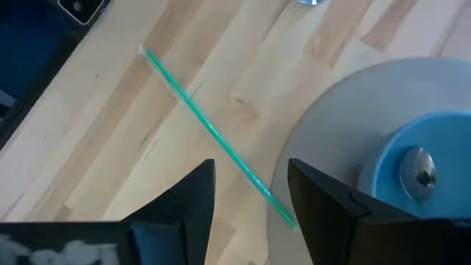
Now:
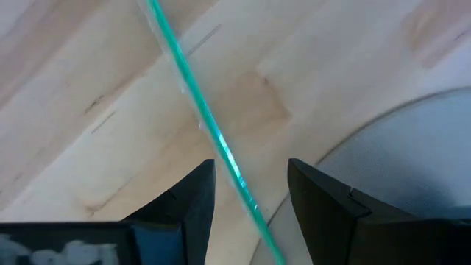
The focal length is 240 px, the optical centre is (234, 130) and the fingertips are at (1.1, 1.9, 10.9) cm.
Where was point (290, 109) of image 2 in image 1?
[257, 111]
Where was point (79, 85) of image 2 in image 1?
[135, 131]
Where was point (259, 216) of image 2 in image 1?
[261, 187]
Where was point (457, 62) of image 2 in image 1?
[347, 58]
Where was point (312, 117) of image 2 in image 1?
[272, 112]
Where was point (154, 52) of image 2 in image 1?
[173, 103]
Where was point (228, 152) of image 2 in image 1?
[229, 147]
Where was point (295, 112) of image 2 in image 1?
[261, 112]
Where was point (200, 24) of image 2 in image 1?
[195, 80]
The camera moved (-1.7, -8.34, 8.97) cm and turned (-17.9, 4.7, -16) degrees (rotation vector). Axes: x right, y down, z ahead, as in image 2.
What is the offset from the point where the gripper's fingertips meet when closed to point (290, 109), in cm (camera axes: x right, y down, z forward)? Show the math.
Same point in image 1: (257, 111)
Lens distortion: small
Corrected for the turn = (257, 111) rotated by (17.9, -4.7, 16) degrees = (254, 37)
Parallax in y = 37 - 109 = -72 px
Pixels from centre = 37 - 130 = -93 px
Depth = (focal length * move down - pixels from centre * move ahead) / parallax = (240 * (-8.34) - (-93) * 8.97) / (-72) = (-2001.6 - (-834.21)) / (-72) = -1167.39 / (-72) = 16.2 cm
Right of the camera = (x - centre x) * depth / focal length = (290 - 234) * 16.2 / 240 = 3.8 cm
Down from the camera = (y - centre y) * depth / focal length = (109 - 130) * 16.2 / 240 = -1.4 cm
From the fingertips = (right, down, depth) - fingertips = (3.8, -1.4, 16.2) - (1.1, 1.9, 10.9) = (2.7, -3.3, 5.3) cm
Would the fingertips close on that exact spot? no
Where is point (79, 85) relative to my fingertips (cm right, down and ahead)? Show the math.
Same point in image 1: (135, 131)
Lens distortion: small
Corrected for the turn = (135, 131) rotated by (17.9, -4.7, 16) degrees = (118, 19)
Parallax in y = 19 - 85 = -66 px
Pixels from centre = 19 - 130 = -111 px
Depth = (focal length * move down - pixels from centre * move ahead) / parallax = (240 * (-8.34) - (-111) * 8.97) / (-66) = (-2001.6 - (-995.67)) / (-66) = -1005.93 / (-66) = 15.2 cm
Right of the camera = (x - centre x) * depth / focal length = (79 - 234) * 15.2 / 240 = -9.8 cm
Down from the camera = (y - centre y) * depth / focal length = (85 - 130) * 15.2 / 240 = -2.9 cm
From the fingertips = (right, down, depth) - fingertips = (-9.8, -2.9, 15.2) - (1.1, 1.9, 10.9) = (-10.9, -4.8, 4.3) cm
Would the fingertips close on that exact spot? no
